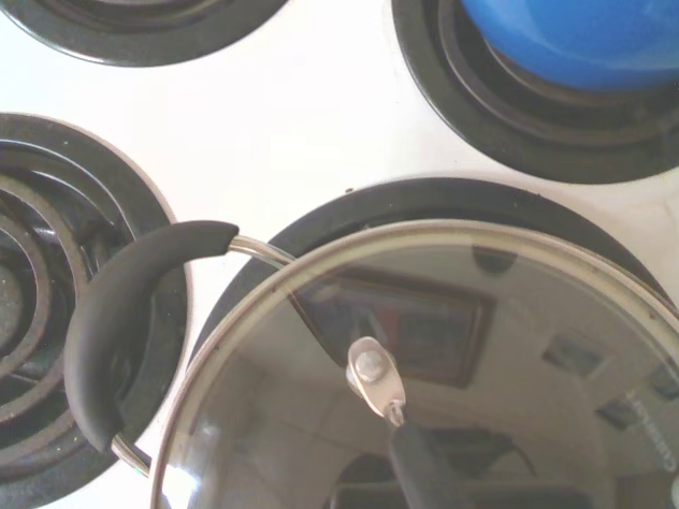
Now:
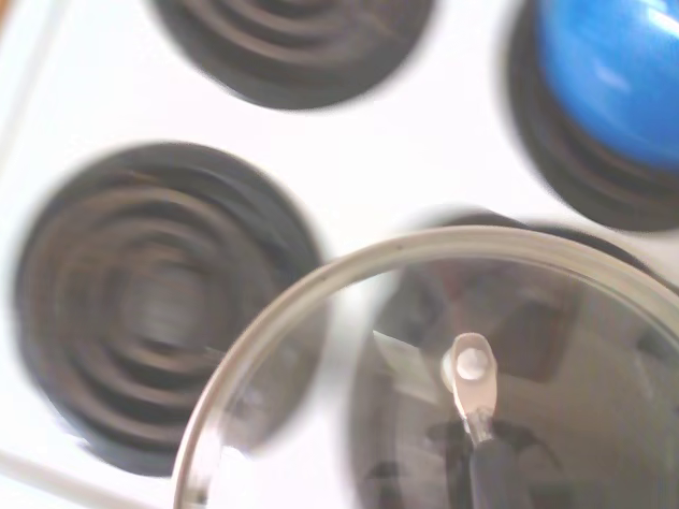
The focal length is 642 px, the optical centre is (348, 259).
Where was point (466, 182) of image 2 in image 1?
[348, 130]
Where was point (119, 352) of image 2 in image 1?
out of view
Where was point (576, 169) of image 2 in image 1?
[485, 100]
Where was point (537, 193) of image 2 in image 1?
[440, 138]
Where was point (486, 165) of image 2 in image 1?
[371, 108]
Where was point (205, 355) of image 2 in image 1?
[19, 368]
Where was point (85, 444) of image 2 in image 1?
out of view
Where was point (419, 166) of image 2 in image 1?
[286, 116]
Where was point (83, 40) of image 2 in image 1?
out of view
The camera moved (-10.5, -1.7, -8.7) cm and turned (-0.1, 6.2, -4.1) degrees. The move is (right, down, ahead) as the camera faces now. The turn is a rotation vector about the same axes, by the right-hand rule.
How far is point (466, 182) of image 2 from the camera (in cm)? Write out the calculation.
Match in image 1: (348, 130)
Lens distortion: small
Corrected for the turn = (348, 130) rotated by (0.1, -6.2, 4.1) degrees = (288, 126)
Parallax in x = 288 - 466 = -178 px
Pixels from centre = 288 - 348 = -60 px
Depth = (focal length × move right - pixels from centre × move ahead) / parallax = (642 × (-10.5) - (-60) × (-8.7)) / (-178) = (-6741 - 522) / (-178) = -7263 / (-178) = 40.8 cm
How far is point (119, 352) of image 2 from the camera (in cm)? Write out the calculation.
Match in image 1: out of view, so can't triangulate
Depth by eye ≈ 37.0 cm
